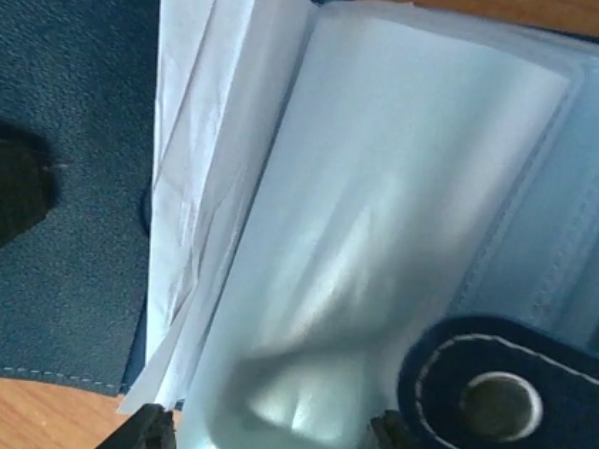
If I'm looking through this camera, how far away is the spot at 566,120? About 7.9 centimetres
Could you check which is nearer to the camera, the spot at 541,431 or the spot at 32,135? The spot at 541,431
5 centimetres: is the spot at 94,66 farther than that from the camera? Yep
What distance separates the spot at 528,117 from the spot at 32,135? About 8.9 centimetres
